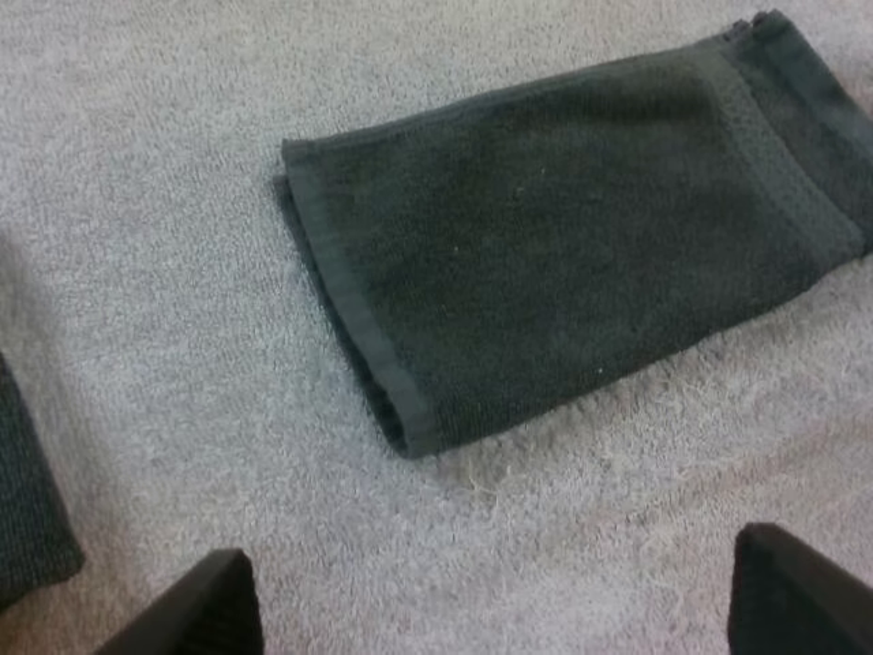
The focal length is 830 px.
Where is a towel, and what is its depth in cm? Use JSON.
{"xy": [573, 244], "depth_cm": 33.5}
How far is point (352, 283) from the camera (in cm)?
30.5
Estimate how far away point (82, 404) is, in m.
0.264
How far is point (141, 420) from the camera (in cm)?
26.7
